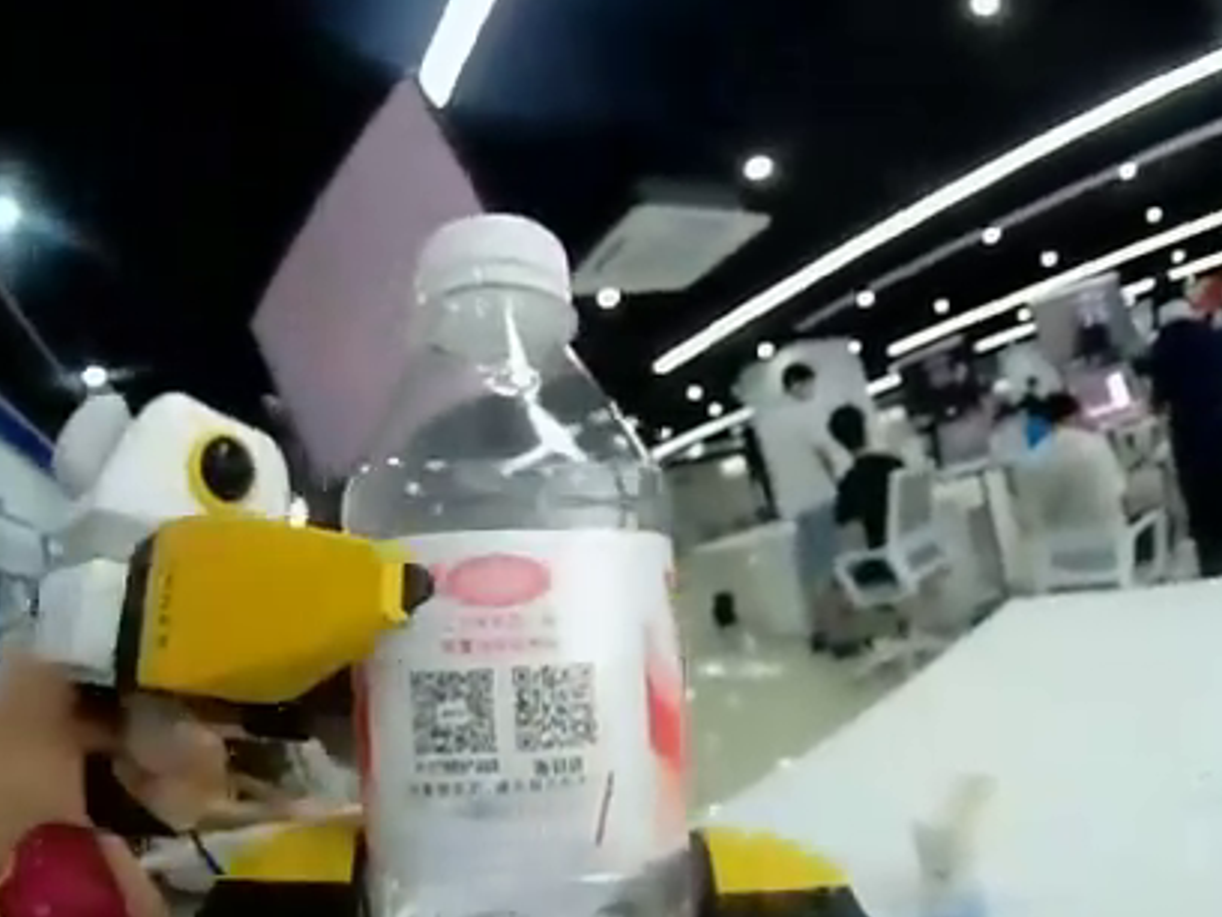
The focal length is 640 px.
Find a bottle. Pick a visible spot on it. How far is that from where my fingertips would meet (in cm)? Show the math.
Where the fingertips would meet: at (586, 808), depth ≈ 12.8 cm
Bottle: at (522, 711), depth ≈ 8.2 cm
Ahead = object depth - fingertip depth = 8.2 - 12.8 = -4.6 cm
Right of the fingertips ≈ -1.3 cm
Down from the fingertips ≈ -3.4 cm
Straight-line distance = √(ahead² + right² + down²) = √((-4.6)² + (-1.3)² + (-3.4)²) = 5.9 cm
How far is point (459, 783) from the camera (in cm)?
8.0
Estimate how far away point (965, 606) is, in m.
2.947
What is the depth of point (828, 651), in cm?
359.2
